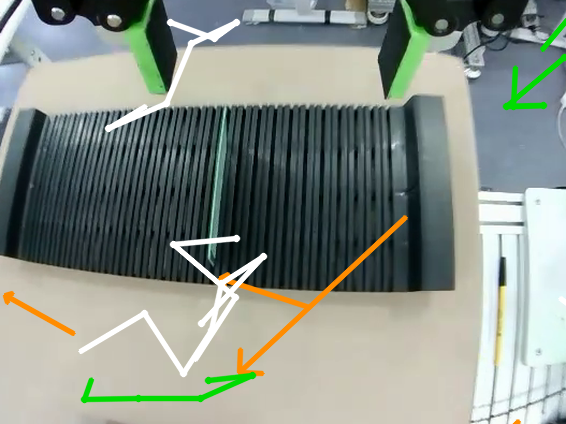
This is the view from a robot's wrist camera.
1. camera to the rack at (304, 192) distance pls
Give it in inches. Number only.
13.8
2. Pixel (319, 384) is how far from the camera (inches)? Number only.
12.9
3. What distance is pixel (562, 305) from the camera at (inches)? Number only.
15.9
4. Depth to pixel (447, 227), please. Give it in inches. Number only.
12.0
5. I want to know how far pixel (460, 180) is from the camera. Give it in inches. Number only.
13.8
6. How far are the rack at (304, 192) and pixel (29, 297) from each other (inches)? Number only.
13.4
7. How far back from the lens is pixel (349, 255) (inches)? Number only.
13.0
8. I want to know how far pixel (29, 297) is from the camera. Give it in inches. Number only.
14.8
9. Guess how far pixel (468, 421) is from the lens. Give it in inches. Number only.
11.8
